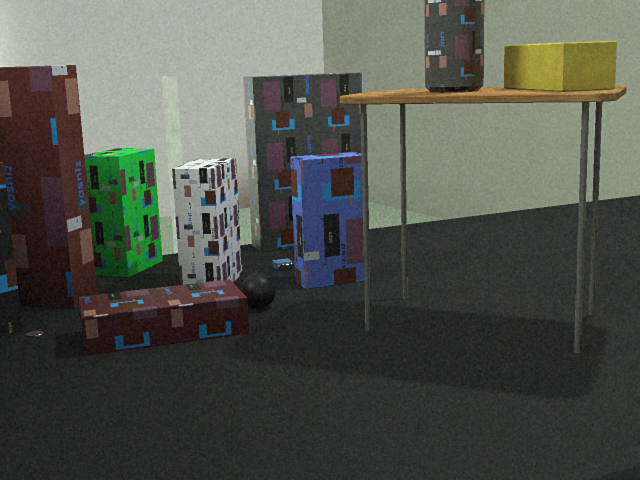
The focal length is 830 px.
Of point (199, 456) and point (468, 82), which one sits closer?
point (199, 456)

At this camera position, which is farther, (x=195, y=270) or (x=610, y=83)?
(x=195, y=270)

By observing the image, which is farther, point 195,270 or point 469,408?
point 195,270

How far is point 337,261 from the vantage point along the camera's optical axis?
1108mm

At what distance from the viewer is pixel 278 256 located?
1287 millimetres

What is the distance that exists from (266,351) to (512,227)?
70.4 centimetres

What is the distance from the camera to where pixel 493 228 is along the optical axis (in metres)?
1.438

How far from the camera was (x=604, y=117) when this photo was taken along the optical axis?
4.094m

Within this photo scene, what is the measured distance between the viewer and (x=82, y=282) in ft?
3.481

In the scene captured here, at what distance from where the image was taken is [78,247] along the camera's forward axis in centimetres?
105.0

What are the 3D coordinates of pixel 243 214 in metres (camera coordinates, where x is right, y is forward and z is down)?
(-0.520, 5.679, -0.173)

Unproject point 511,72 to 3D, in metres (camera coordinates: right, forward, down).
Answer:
(0.208, 0.905, -0.182)

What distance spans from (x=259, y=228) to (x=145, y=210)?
18.4 cm

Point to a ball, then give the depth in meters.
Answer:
(258, 290), 0.998 meters

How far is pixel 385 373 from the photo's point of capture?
79.9 cm

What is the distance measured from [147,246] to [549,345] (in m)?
0.627

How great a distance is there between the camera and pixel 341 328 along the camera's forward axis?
93.5 cm

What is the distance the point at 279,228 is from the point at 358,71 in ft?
15.544
